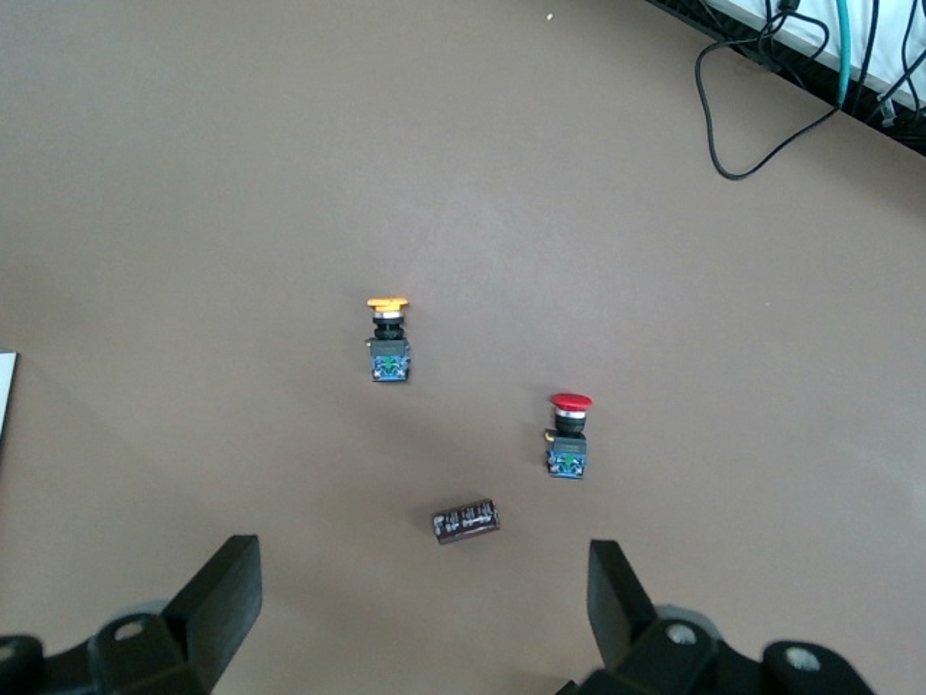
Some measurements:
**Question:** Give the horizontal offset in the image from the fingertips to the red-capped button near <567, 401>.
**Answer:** 4.4 inches right

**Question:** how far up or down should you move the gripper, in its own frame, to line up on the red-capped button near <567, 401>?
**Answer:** 1.3 inches down

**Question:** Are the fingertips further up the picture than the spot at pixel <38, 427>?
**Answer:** no

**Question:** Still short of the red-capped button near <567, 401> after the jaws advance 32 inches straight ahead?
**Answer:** no

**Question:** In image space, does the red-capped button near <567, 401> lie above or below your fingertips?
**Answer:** above

